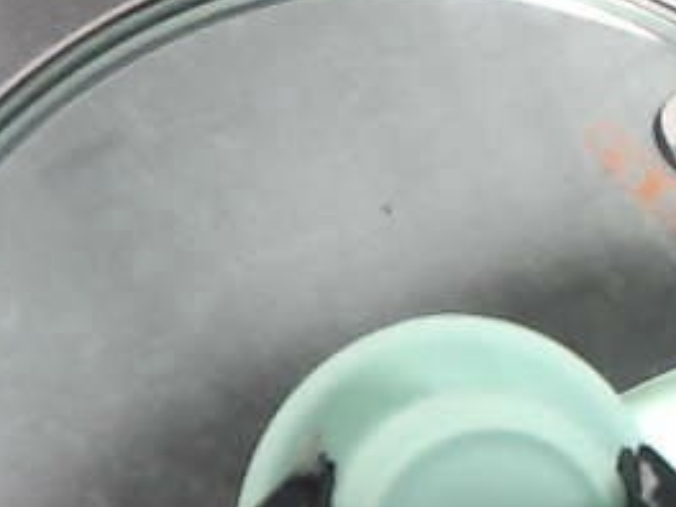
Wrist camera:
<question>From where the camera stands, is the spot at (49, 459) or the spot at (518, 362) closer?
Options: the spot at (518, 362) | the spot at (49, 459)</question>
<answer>the spot at (518, 362)</answer>
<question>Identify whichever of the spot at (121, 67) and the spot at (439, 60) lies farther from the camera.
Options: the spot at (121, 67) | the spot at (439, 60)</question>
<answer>the spot at (439, 60)</answer>
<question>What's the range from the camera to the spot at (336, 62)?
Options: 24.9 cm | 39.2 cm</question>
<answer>39.2 cm</answer>
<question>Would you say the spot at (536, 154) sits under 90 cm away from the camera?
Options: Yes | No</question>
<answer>Yes</answer>
